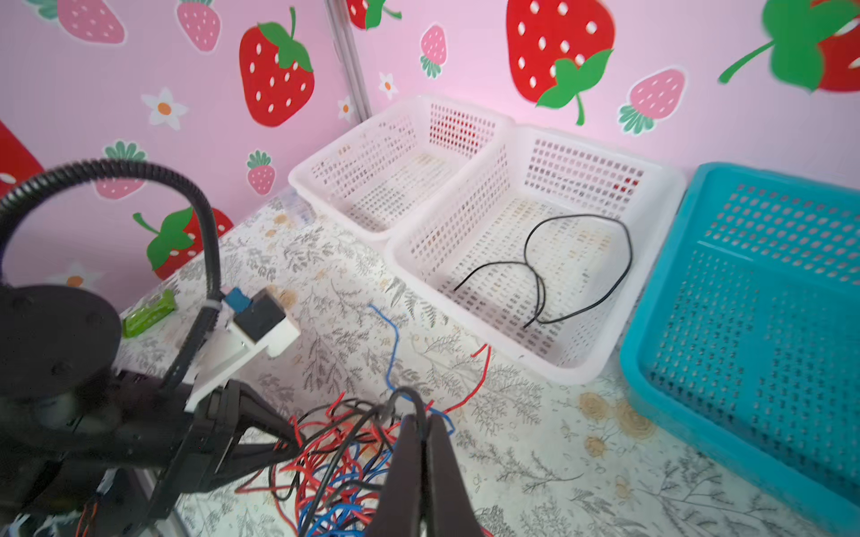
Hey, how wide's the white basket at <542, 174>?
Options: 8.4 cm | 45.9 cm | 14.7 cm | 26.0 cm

26.0 cm

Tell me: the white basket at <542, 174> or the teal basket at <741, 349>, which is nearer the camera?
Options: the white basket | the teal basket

the teal basket

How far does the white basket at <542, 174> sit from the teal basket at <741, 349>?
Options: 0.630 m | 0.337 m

0.337 m

